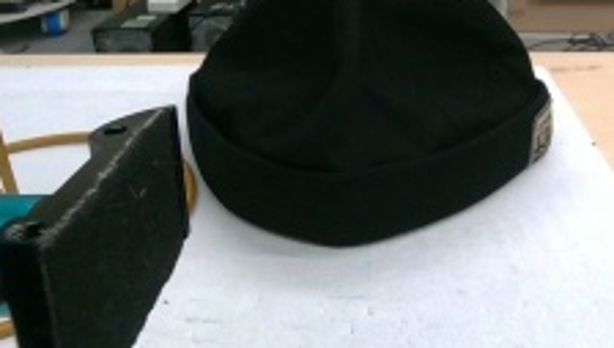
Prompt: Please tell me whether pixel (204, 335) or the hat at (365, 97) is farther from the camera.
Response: hat at (365, 97)

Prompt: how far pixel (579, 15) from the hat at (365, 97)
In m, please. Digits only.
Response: 2.545

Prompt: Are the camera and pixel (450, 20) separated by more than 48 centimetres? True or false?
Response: False.

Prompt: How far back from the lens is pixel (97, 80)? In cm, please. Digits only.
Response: 44.8

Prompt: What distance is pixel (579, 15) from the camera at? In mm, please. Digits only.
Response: 2440

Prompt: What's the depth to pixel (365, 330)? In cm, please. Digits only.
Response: 21.7

